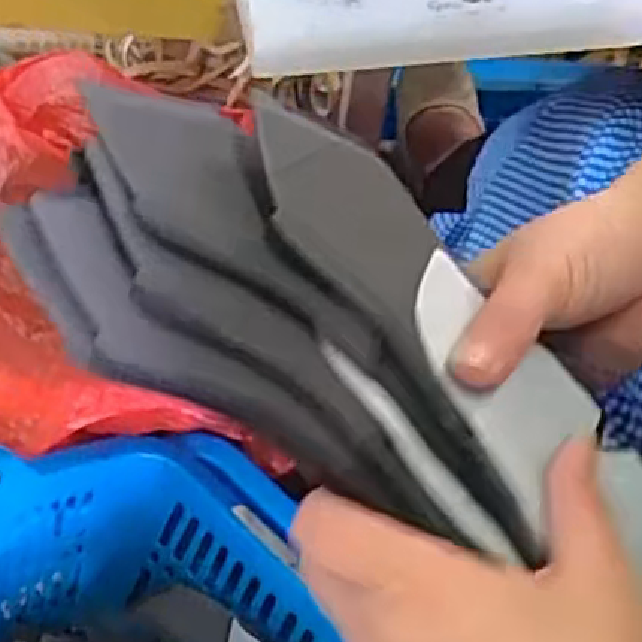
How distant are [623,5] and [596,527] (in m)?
0.257

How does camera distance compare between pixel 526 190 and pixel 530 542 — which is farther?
pixel 526 190

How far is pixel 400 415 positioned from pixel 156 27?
11.14 inches

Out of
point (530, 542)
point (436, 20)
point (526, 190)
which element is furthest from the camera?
point (526, 190)

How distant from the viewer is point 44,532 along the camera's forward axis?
0.789m

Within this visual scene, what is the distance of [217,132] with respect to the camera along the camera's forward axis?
0.355 metres

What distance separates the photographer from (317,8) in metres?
0.432

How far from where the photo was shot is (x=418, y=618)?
0.930 feet

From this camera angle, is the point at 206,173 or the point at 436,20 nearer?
the point at 206,173

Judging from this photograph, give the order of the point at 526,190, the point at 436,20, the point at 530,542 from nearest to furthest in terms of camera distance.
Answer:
the point at 530,542
the point at 436,20
the point at 526,190

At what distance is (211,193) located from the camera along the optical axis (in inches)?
12.96

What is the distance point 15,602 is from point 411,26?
1.984 feet

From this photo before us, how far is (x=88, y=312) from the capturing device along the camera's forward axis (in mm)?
296

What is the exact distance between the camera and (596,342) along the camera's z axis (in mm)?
382

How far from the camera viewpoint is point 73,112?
81.3 cm

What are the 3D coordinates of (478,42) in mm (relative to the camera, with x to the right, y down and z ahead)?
(73, -131, 451)

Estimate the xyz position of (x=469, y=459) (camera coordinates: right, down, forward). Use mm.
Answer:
(45, 42, 318)

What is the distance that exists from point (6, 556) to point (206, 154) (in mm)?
536

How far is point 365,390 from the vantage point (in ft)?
1.039

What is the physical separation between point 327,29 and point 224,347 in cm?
19.0

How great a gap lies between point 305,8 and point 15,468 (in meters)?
0.446

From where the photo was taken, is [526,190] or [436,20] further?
[526,190]

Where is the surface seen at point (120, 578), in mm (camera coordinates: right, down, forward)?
(-176, 221, 847)
